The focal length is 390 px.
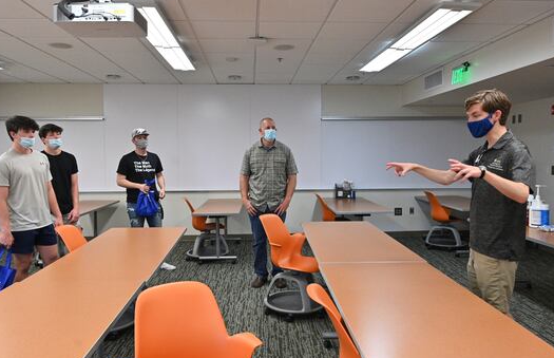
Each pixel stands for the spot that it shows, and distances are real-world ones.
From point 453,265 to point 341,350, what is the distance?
159 inches

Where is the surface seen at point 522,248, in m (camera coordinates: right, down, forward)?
(1.21, 0.34, 1.94)

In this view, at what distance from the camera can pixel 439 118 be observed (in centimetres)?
691

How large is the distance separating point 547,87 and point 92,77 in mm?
6207

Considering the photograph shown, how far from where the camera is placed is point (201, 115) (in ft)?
21.9

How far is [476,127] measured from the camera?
204 centimetres

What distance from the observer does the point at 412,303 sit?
1.79 meters

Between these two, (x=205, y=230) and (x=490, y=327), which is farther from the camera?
(x=205, y=230)

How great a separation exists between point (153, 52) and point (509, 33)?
3.70 metres

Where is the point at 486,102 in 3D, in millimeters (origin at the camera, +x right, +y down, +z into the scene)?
(1038, -375, 1970)

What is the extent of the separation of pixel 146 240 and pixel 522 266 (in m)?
4.73

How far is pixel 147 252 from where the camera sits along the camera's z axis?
8.92ft

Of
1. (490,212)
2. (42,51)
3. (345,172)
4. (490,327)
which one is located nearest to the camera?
(490,327)

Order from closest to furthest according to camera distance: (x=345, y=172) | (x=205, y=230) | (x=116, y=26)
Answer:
(x=116, y=26), (x=205, y=230), (x=345, y=172)

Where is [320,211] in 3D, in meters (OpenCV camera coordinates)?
(0.75, 0.57, 6.82)

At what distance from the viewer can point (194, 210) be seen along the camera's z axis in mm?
5513

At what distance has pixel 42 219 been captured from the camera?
3005 millimetres

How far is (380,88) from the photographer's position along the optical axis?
683 centimetres

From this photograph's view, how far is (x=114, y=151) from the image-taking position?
6.56 metres

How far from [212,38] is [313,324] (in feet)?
9.57

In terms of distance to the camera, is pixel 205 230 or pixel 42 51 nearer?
pixel 42 51

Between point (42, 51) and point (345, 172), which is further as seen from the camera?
point (345, 172)

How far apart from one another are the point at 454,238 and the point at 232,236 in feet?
12.1
